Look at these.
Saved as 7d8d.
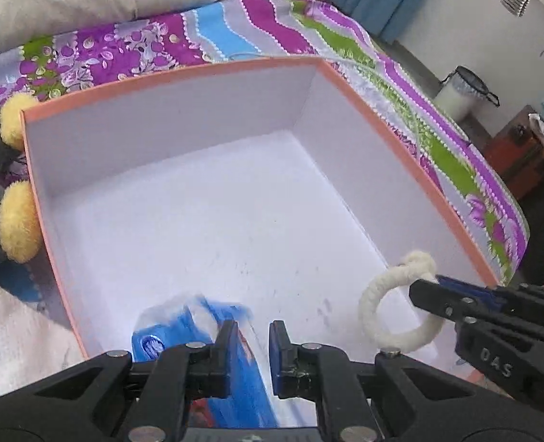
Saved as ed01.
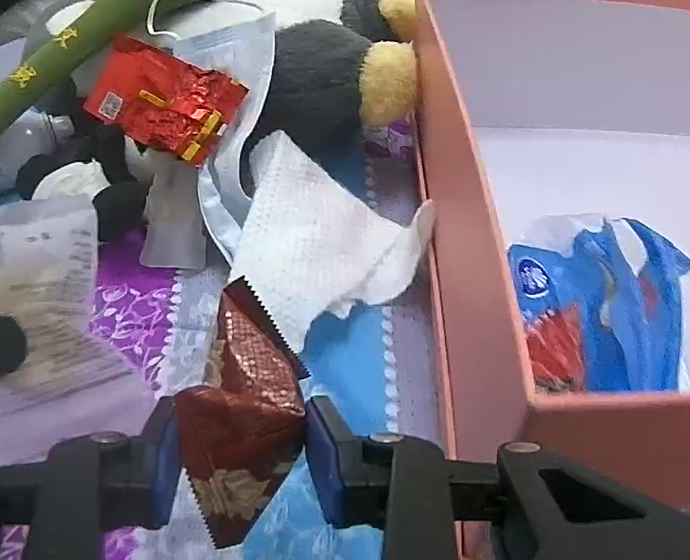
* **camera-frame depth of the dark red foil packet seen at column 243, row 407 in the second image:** 12 cm
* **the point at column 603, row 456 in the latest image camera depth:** 14 cm
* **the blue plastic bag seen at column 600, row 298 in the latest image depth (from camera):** 26 cm
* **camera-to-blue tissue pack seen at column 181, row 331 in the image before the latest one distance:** 24 cm
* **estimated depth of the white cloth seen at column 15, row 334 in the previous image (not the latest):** 20 cm
